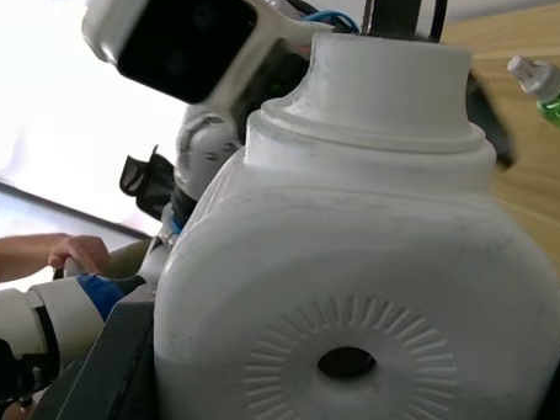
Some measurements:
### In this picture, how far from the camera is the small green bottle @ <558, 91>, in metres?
0.367 metres

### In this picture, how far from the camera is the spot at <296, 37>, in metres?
0.184 metres

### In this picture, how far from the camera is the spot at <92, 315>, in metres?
0.314 metres

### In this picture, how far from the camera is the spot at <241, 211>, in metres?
0.062 metres

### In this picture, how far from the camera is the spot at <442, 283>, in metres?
0.061 metres

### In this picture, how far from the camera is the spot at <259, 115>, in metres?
0.076 metres

